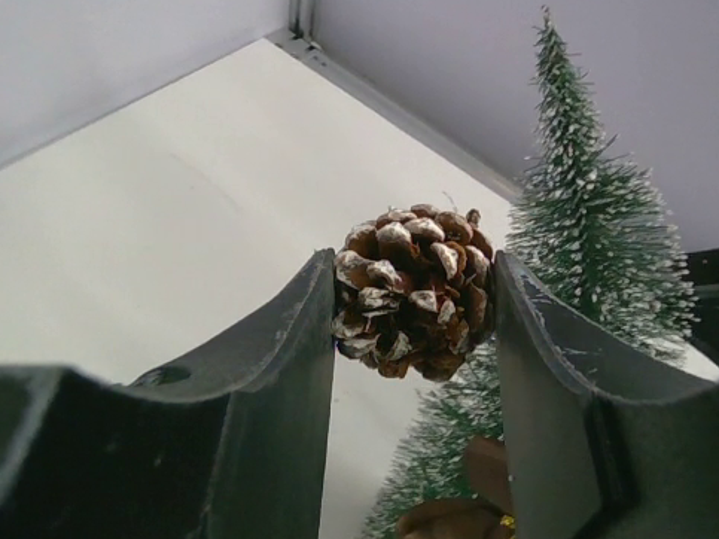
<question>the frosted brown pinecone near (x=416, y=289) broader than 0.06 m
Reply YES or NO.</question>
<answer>NO</answer>
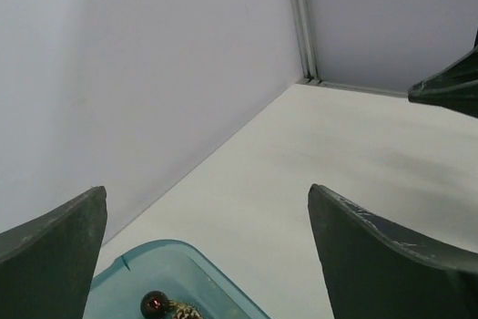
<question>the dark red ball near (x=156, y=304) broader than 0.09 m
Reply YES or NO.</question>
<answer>NO</answer>
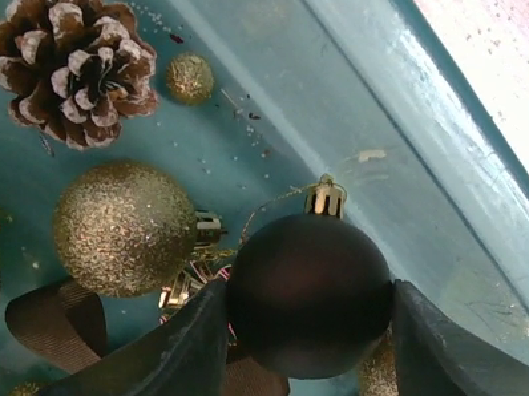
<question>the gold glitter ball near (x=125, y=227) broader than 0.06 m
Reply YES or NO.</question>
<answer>NO</answer>
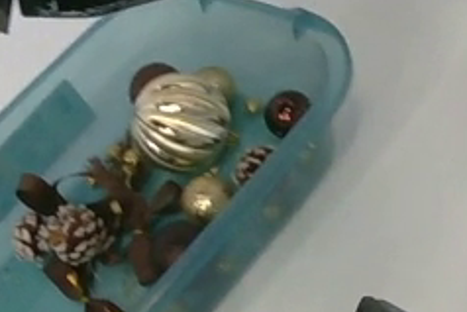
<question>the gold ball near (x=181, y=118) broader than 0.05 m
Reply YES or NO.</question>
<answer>YES</answer>
